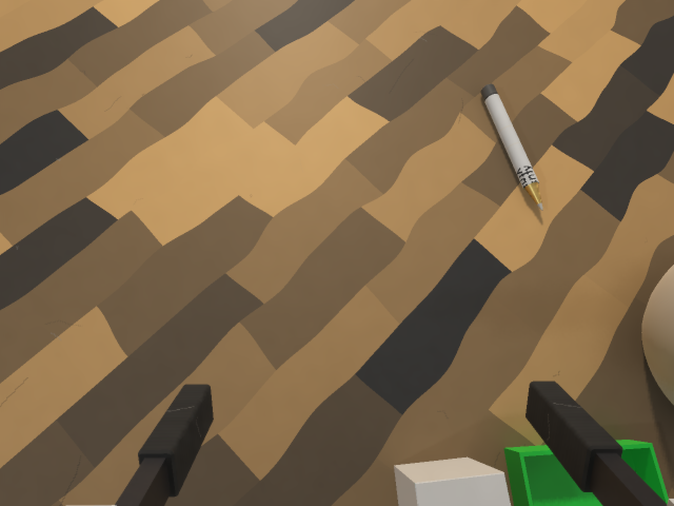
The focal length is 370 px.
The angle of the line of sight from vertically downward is 21 deg.
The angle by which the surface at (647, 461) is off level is 90 deg.
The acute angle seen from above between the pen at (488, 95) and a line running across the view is 77 deg.
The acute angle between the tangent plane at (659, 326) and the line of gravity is 18 deg.
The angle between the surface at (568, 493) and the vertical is 90 deg.
